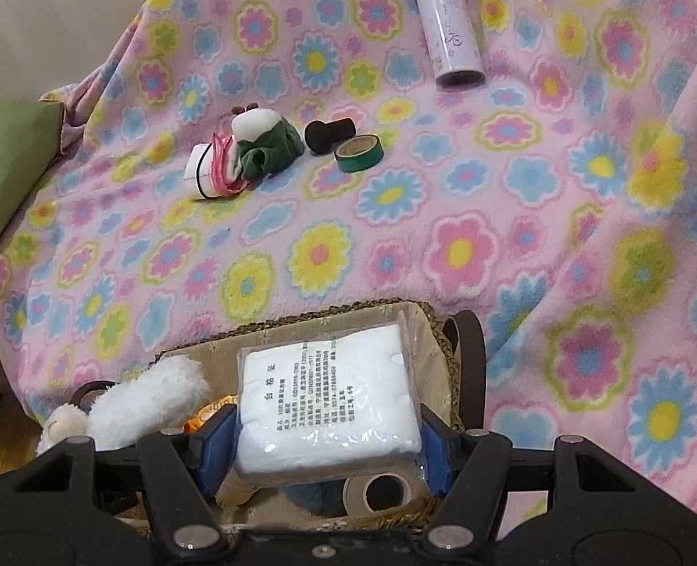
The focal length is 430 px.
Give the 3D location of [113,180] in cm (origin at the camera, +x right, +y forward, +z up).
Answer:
(-35.2, 57.7, 16.1)

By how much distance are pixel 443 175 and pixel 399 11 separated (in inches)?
11.49

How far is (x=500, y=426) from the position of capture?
263 mm

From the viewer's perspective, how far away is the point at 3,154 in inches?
19.43

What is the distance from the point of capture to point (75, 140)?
631 millimetres

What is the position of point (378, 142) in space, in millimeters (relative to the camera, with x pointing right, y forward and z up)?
(30, 421, 141)

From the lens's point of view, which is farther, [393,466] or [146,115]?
[146,115]

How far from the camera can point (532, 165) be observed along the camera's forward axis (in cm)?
33.4

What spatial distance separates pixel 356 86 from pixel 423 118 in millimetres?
126

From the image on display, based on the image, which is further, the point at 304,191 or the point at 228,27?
the point at 228,27

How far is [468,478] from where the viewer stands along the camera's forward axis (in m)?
0.07

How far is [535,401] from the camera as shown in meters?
0.27

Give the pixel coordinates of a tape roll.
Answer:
[382, 493]

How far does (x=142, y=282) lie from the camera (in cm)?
40.9

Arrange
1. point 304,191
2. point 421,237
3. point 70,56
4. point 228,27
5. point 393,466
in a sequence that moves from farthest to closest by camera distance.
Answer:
point 70,56
point 228,27
point 304,191
point 421,237
point 393,466

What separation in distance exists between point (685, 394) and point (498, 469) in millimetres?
256

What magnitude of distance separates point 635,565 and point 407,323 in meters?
0.26

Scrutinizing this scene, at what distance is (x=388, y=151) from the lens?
1.417ft
